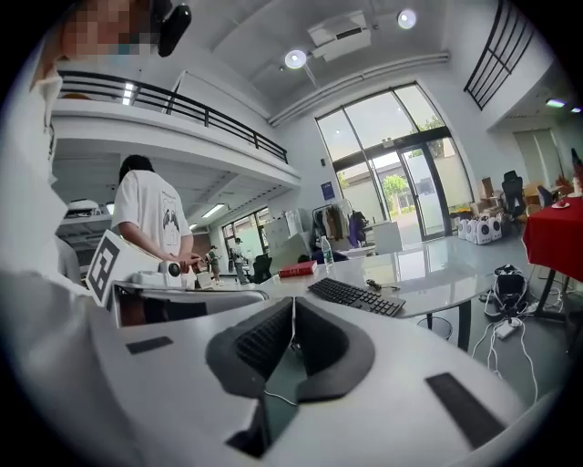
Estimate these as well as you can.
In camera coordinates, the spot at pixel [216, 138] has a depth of 1.743 metres.
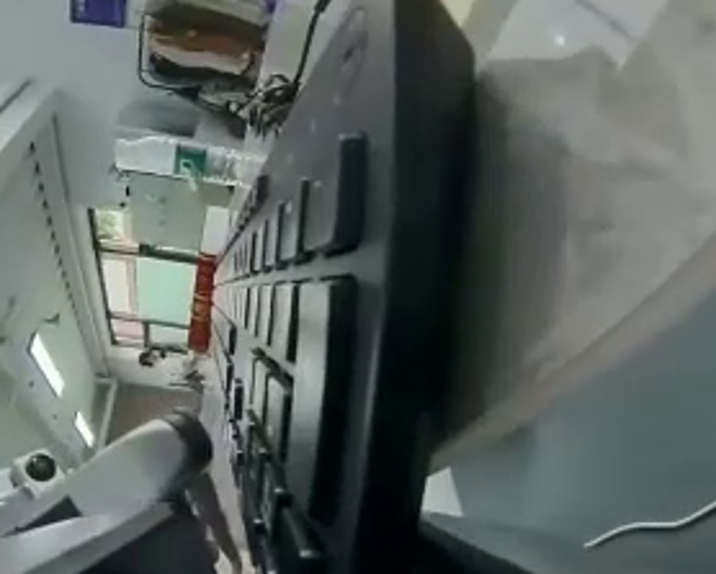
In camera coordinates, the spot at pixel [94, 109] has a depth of 2.651 metres.
